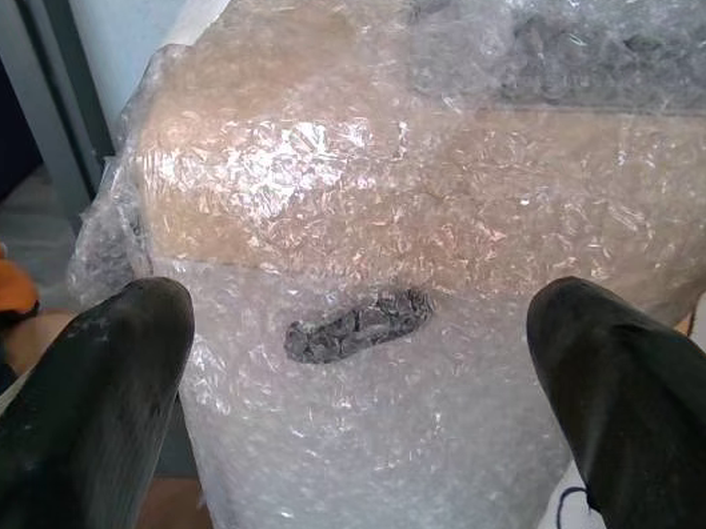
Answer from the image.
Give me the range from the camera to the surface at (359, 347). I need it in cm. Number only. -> 19.8
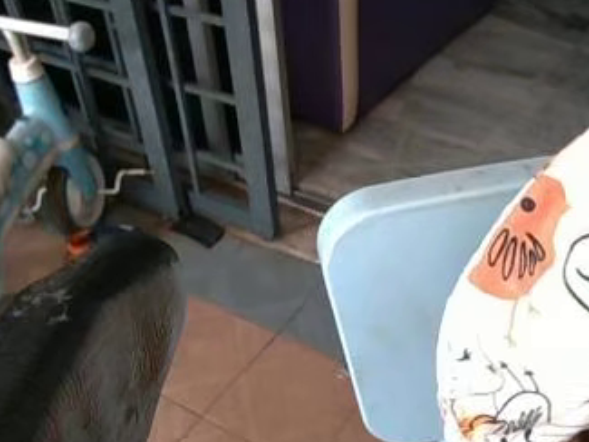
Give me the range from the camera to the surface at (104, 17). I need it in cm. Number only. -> 119.1
